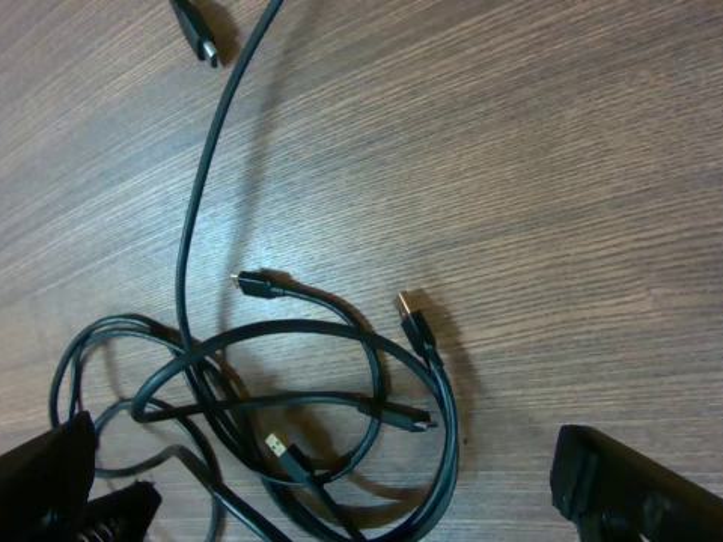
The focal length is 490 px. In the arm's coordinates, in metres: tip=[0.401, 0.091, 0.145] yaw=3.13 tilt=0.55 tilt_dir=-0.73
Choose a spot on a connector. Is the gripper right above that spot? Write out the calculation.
Connector: pixel (253, 283)
Where the gripper would land: (466, 320)
Offset right in the picture: about -0.117 m
Offset up in the picture: about 0.012 m
Picture right, in the arm's axes = (cos(yaw), sin(yaw)) = (cos(3.13), sin(3.13)) = (-1.000, 0.012)
Picture up, in the arm's axes = (-sin(yaw), cos(yaw)) = (-0.012, -1.000)
Move = offset right * picture right + offset up * picture up = -0.117 * (-1.000, 0.012) + 0.012 * (-0.012, -1.000) = (0.117, -0.013) m
New position = tip + move = (0.401, 0.091) + (0.117, -0.013) = (0.518, 0.078) m
Length of the move = sqrt(0.117^2 + (-0.013)^2) = 0.118 m
Lined up (within 0.02 m)? 0.118 >= 0.02, so no
